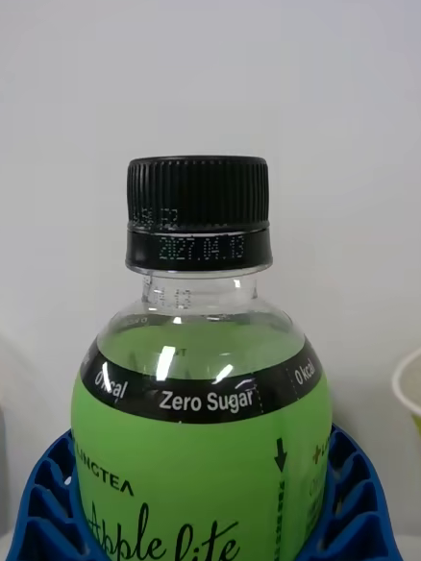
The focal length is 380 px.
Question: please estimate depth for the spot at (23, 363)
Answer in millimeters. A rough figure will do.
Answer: 728 millimeters.

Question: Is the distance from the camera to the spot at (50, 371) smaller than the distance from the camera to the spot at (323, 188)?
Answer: no

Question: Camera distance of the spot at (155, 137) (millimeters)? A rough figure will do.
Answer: Estimated at 485 millimeters.

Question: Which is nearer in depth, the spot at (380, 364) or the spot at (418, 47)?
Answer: The spot at (418, 47), by the look of it.

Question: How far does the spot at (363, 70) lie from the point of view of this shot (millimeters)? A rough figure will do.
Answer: Approximately 368 millimeters.

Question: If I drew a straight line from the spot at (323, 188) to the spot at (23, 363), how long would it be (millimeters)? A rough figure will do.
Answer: About 641 millimeters, straight-line.

